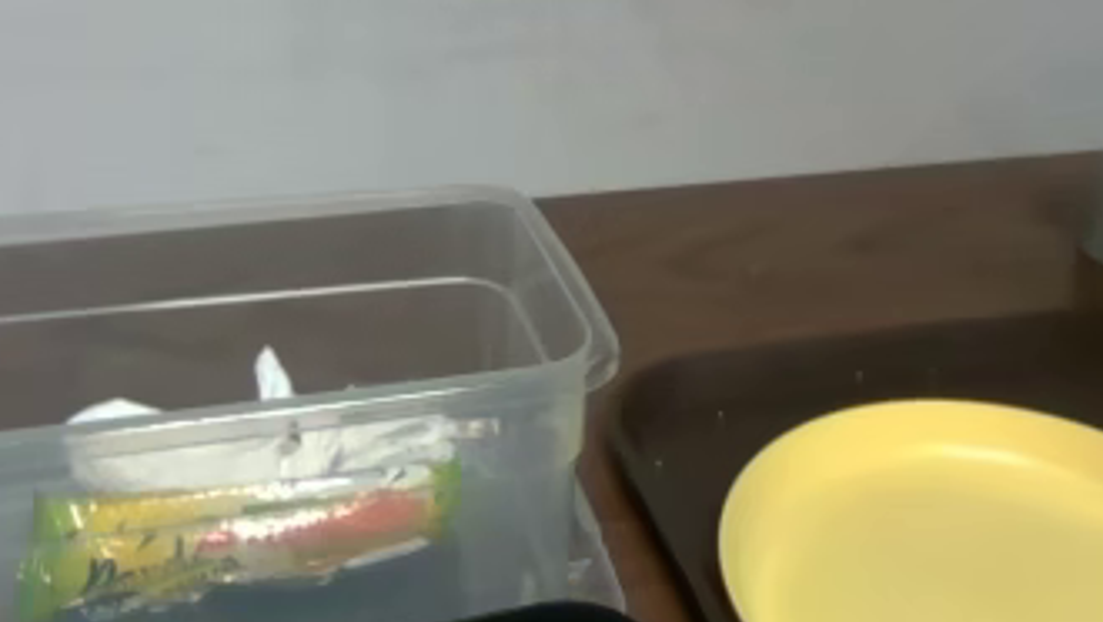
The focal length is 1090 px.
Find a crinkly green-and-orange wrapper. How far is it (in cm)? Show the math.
Location: (135, 550)
Opposite edges: (24, 559), (444, 527)
Apparent size = √((444 - 24)² + (559 - 527)²) = 421 px
Real size ≈ 9.8 cm
Depth = focal length · real size / apparent size = 1090 · 9.8 / 421 = 25.4 cm
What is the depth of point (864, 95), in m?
0.658
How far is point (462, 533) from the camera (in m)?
0.287
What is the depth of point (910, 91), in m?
0.668
